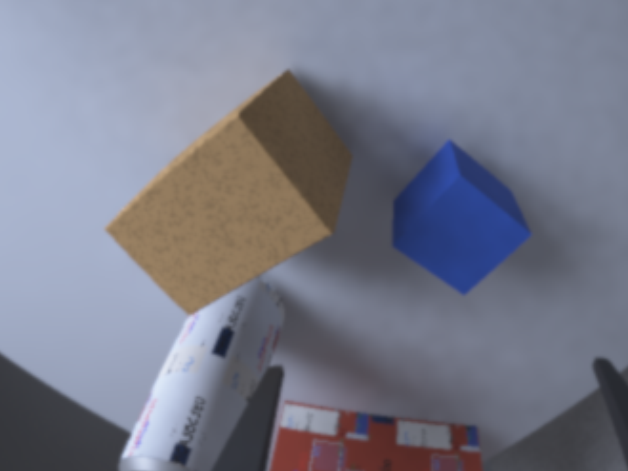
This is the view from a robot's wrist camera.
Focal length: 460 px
delta depth the can near (201, 395) vs the box near (239, 197)?
Answer: roughly 3.2 centimeters
Who's closer to the camera, the spot at pixel (627, 361) or the spot at pixel (581, 115)?
Answer: the spot at pixel (581, 115)
how far is the spot at pixel (14, 386) from the box near (239, 197) in real life
Answer: roughly 251.6 centimeters
Estimate how far the can near (201, 395) lies from the block near (457, 220) in the physical scene.
Answer: roughly 13.3 centimeters
What's the z-distance of the spot at pixel (579, 359) from the camera?
Answer: roughly 26.7 centimeters
Tell me how far it is between the spot at pixel (466, 220) and the spot at pixel (627, 361).
Answer: roughly 20.0 centimeters
I need the depth offset of the spot at pixel (14, 386) relative to the block near (457, 220), please.
Answer: roughly 179.0 centimeters
